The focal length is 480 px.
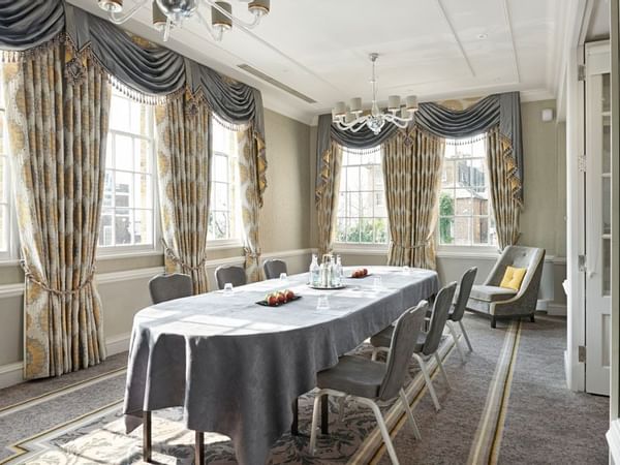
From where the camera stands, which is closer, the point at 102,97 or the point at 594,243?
the point at 594,243

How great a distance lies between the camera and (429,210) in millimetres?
6887

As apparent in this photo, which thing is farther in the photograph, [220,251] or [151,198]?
[220,251]

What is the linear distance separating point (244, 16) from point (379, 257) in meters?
4.36

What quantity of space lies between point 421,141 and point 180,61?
3.61 m

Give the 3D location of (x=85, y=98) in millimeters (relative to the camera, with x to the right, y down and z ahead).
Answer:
(-1890, -1125, 3998)

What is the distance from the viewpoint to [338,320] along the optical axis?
257 centimetres

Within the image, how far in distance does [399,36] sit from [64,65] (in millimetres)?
2992

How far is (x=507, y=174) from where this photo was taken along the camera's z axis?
21.1 ft

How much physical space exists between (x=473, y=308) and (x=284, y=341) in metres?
4.27

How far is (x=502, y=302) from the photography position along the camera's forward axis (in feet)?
18.3

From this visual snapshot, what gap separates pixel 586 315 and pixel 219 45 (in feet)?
13.3

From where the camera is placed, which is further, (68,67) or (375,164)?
(375,164)

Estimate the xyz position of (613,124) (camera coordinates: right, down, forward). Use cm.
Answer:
(86, -31, 134)

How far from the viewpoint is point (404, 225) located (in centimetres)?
702

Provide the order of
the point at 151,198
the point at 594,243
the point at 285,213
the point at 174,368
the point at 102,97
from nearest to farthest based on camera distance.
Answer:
the point at 174,368 → the point at 594,243 → the point at 102,97 → the point at 151,198 → the point at 285,213

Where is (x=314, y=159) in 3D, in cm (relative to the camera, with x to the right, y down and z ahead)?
(8, -122, 795)

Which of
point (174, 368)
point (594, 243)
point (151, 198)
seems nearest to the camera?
point (174, 368)

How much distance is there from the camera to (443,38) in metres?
4.62

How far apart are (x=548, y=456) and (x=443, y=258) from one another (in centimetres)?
460

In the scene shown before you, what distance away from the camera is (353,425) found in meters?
2.90

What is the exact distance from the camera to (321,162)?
7648mm

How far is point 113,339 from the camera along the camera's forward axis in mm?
4461
